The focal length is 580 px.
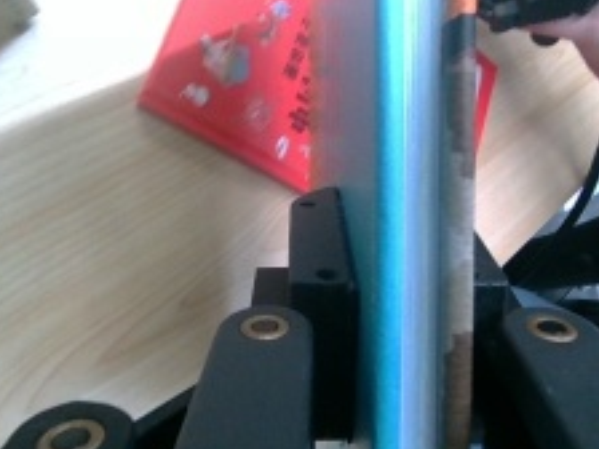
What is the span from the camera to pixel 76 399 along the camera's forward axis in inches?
11.26

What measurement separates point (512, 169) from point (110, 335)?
1.149 ft

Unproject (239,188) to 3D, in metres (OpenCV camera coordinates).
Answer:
(-0.035, -0.021, 0.342)

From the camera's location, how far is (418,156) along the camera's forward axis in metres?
0.069

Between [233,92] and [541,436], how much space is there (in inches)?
11.56

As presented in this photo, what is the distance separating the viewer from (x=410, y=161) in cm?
6.9

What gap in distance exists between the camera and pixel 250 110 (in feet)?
1.104

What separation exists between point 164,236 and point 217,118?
71 millimetres

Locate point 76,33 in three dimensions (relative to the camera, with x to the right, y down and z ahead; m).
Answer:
(-0.112, -0.096, 0.295)

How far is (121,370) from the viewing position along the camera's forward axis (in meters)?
0.299

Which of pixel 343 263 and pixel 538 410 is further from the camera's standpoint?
pixel 343 263

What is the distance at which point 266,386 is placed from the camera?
0.065 metres

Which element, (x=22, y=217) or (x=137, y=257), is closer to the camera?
(x=22, y=217)

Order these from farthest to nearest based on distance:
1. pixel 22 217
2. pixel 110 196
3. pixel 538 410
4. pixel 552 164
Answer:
pixel 552 164 > pixel 110 196 > pixel 22 217 > pixel 538 410

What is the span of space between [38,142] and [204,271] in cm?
10.8

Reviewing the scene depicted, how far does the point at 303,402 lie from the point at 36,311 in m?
0.252

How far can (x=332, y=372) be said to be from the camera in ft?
0.274

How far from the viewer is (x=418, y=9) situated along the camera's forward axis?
0.068 m

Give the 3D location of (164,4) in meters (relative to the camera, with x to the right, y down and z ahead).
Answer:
(-0.074, -0.121, 0.321)

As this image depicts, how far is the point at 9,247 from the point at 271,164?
0.477 ft

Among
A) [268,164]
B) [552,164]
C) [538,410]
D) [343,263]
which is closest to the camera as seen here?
[538,410]

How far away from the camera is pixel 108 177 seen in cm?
30.0

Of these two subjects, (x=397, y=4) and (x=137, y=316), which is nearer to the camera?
(x=397, y=4)
